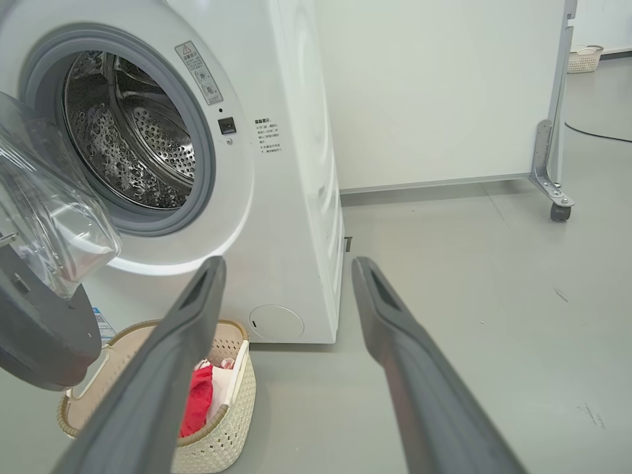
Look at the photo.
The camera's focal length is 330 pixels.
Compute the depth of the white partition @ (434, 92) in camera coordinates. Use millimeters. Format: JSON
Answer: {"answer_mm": 981}
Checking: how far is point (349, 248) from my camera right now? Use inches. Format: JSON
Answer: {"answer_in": 39.6}
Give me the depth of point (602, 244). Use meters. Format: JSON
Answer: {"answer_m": 0.841}
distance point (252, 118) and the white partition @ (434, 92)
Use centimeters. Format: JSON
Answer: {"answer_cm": 72.8}
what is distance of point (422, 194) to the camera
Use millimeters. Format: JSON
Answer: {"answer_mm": 1229}
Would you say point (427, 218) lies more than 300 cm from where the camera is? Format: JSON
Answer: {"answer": false}
